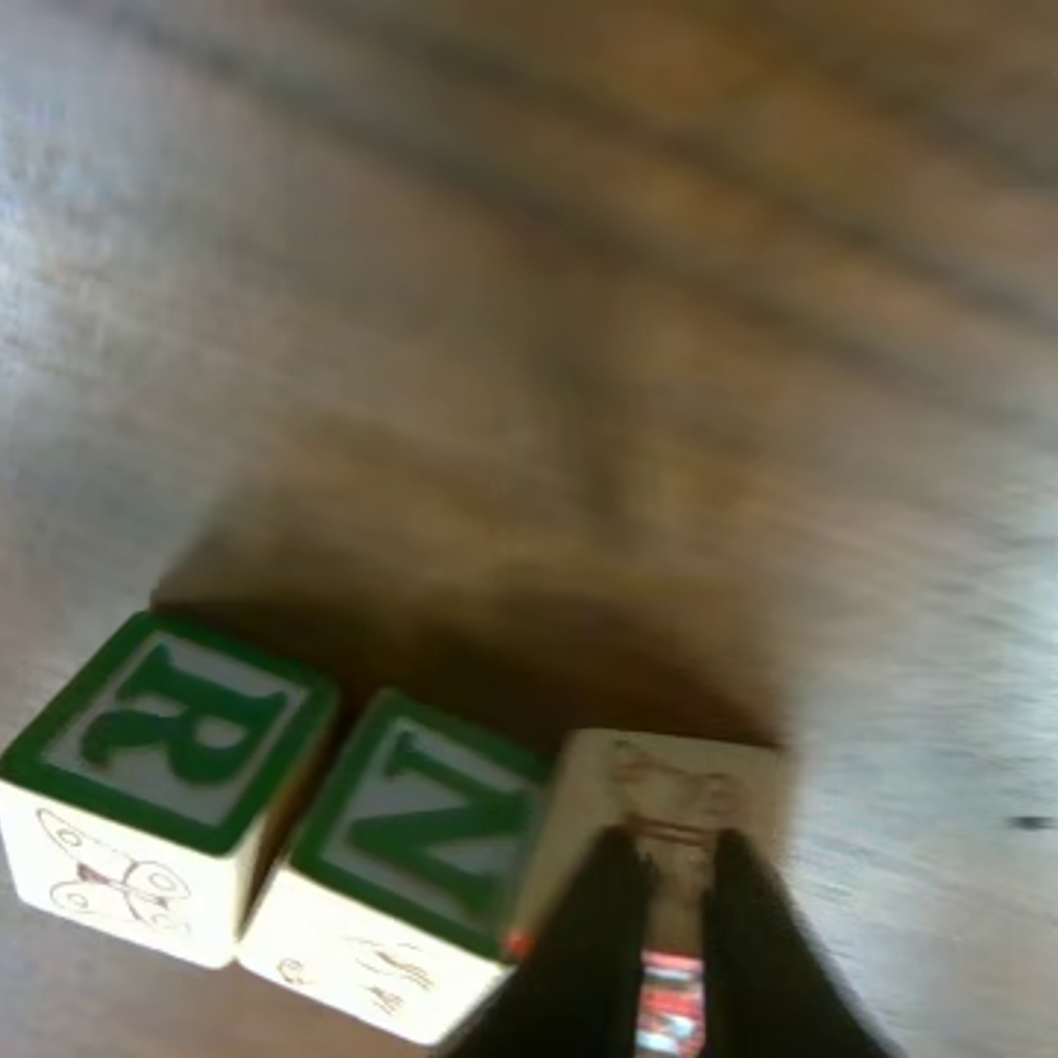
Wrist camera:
the butterfly block located at (x=151, y=777) depth value = 11 cm
estimated width of the butterfly block located at (x=151, y=777) = 3 cm
